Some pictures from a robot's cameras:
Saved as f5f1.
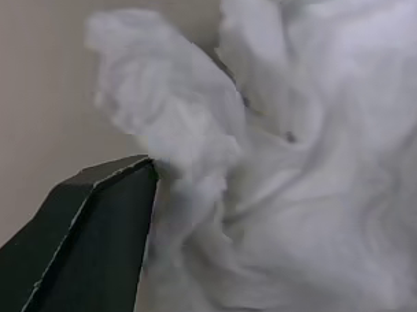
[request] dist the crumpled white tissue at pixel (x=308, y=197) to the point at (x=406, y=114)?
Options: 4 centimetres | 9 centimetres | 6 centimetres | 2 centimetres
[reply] 2 centimetres
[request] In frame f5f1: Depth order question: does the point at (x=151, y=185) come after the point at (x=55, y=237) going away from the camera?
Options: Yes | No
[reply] Yes
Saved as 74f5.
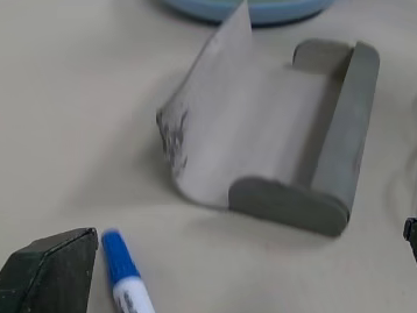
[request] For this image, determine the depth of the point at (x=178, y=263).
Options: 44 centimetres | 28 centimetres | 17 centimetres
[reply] 17 centimetres
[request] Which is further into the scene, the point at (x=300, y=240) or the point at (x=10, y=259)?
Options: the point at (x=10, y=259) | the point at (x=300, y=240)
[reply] the point at (x=300, y=240)
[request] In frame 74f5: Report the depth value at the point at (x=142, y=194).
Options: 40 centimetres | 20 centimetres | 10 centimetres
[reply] 20 centimetres
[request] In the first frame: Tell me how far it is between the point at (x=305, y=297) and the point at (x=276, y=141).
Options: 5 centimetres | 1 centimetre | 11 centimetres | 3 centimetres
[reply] 3 centimetres
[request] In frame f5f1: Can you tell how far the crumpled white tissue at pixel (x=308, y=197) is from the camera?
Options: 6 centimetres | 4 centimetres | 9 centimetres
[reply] 9 centimetres
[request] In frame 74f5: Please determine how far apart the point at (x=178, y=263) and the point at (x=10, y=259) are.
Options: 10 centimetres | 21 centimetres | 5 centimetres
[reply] 10 centimetres
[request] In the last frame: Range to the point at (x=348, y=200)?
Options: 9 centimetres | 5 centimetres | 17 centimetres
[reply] 17 centimetres
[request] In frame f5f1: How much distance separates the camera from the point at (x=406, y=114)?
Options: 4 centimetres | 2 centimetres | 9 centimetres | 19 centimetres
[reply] 9 centimetres
